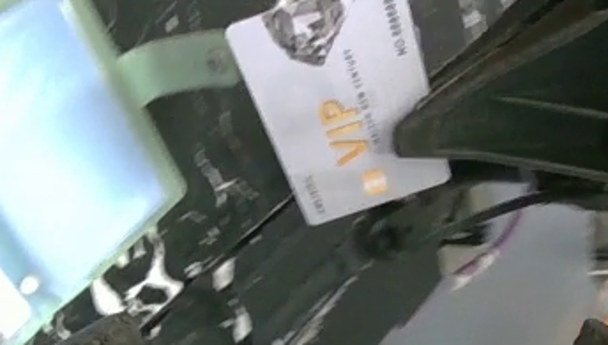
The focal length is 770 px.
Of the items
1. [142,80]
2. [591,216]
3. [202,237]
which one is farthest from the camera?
[591,216]

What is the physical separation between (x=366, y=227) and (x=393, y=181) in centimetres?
18.2

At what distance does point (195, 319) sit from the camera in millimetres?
347

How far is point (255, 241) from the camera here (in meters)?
0.377

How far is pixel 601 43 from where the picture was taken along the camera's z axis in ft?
0.764

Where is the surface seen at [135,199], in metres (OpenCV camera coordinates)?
(-0.066, 0.011, 0.309)

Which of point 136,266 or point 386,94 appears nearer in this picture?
point 386,94

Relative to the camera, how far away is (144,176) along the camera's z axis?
0.312 metres

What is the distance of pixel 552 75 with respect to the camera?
241 millimetres

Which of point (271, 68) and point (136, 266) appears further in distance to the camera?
point (136, 266)

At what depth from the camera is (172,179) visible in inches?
12.80

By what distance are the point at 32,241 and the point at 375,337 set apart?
24.5cm

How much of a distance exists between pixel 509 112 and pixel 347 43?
2.33 inches

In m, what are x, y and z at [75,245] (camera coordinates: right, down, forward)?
(-0.084, 0.027, 0.287)

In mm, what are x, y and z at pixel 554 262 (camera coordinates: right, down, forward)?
(235, 84, 697)

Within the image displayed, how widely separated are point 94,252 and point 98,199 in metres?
0.020

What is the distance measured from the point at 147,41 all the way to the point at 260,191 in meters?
0.093

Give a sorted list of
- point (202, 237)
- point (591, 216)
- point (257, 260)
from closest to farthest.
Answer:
point (202, 237) < point (257, 260) < point (591, 216)

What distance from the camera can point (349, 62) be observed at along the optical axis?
0.791ft

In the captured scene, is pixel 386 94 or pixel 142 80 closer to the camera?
pixel 386 94

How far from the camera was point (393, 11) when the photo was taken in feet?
0.765

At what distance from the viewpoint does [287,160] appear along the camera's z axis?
261 millimetres
